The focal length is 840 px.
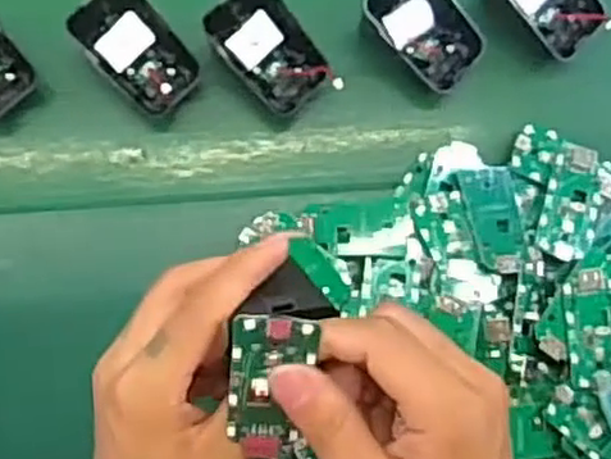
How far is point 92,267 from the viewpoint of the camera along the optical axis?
0.472 metres

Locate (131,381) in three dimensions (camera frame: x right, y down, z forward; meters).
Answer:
(-0.066, 0.057, 0.313)

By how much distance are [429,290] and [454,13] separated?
15.7 centimetres

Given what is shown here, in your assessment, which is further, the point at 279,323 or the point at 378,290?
the point at 378,290

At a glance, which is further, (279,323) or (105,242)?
(105,242)

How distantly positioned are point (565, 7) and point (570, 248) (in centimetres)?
14.2

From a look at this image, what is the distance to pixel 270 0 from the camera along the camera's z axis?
47.7 centimetres

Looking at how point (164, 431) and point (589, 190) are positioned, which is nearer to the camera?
point (164, 431)

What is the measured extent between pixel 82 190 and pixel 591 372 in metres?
0.298

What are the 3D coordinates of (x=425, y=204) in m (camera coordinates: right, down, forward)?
(0.067, -0.013, 0.477)

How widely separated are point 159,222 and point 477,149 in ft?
0.607

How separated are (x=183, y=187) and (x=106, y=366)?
170mm

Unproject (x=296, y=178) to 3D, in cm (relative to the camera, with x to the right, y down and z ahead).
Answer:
(-0.5, -2.8, 49.1)

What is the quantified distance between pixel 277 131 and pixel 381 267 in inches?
4.29

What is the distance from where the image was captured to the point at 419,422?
0.292 m

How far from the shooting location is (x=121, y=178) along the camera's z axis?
18.98 inches

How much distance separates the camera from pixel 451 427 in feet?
0.947

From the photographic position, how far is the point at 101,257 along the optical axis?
472 mm

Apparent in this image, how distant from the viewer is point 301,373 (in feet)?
1.018

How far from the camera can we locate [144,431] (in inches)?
12.39

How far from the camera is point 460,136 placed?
49.7 centimetres
